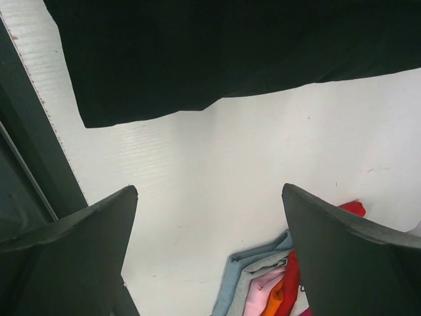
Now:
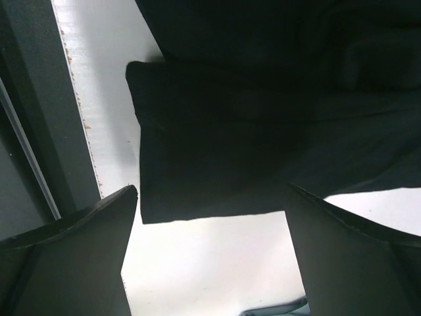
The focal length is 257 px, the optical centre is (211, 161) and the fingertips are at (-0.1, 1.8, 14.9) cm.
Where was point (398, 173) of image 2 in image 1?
[305, 62]
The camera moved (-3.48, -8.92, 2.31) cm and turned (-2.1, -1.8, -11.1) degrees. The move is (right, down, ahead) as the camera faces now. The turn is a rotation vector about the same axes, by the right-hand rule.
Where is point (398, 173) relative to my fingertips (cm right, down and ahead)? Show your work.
Match in image 1: (305, 62)
Lens distortion: small
Corrected for the turn = (305, 62) rotated by (2.1, 1.8, 11.1) degrees = (334, 71)
Disparity in y = 71 - 173 = -102 px
Pixels from centre = 71 - 161 = -90 px
Depth = (focal length * move down - pixels from centre * move ahead) / disparity = (257 * (-8.92) - (-90) * 2.31) / (-102) = (-2292.44 - (-207.9)) / (-102) = -2084.54 / (-102) = 20.4 cm
Right of the camera ≈ 15.0 cm
Down from the camera ≈ 1.0 cm
From the fingertips = (right, down, depth) - fingertips = (15.0, 1.0, 20.4) - (-0.1, 1.8, 14.9) = (15.1, -0.8, 5.5) cm
Between the fingers? no
